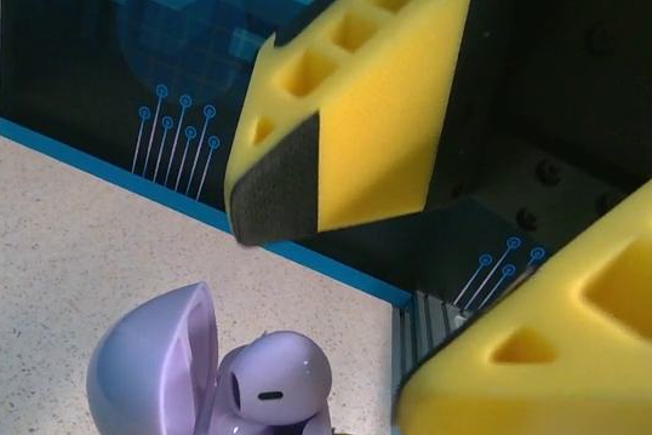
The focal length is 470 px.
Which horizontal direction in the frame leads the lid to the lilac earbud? Right
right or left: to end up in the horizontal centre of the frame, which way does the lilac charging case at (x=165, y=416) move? Right
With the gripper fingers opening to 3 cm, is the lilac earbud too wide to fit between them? No
